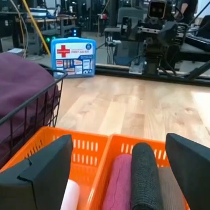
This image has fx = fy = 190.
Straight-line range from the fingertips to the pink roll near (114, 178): 146 millimetres.
